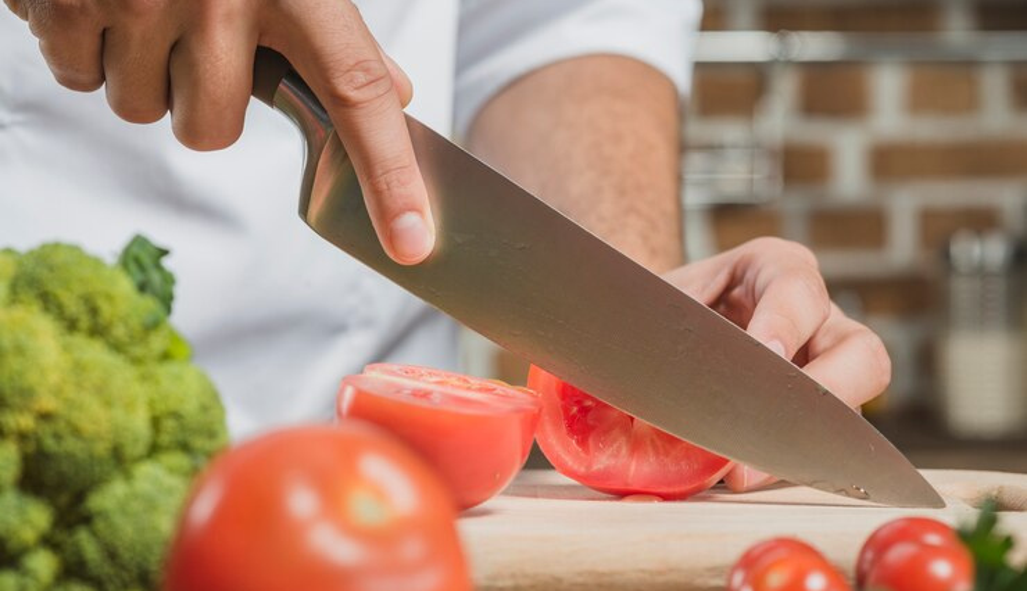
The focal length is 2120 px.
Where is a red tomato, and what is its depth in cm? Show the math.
Pixel: (616, 446)
Opposite edges: (528, 386), (711, 486)
Apparent span = sqrt((711 - 528)**2 + (486 - 386)**2) = 209 px
Actual span ~ 6.3 cm
Depth = focal length * actual span / apparent span = 2120 * 6.3 / 209 = 63.9 cm
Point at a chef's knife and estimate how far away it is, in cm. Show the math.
Pixel: (593, 315)
Opposite edges: (254, 93), (943, 504)
Apparent span = sqrt((943 - 254)**2 + (504 - 93)**2) = 802 px
Actual span ~ 23.3 cm
Depth = focal length * actual span / apparent span = 2120 * 23.3 / 802 = 61.6 cm
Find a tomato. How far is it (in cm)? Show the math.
Pixel: (448, 423)
Opposite edges: (343, 379), (526, 455)
Apparent span = sqrt((526 - 343)**2 + (455 - 379)**2) = 198 px
Actual span ~ 5.5 cm
Depth = focal length * actual span / apparent span = 2120 * 5.5 / 198 = 58.9 cm
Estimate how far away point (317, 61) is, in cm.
56.9
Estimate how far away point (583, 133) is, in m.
0.837
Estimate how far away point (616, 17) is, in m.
0.862
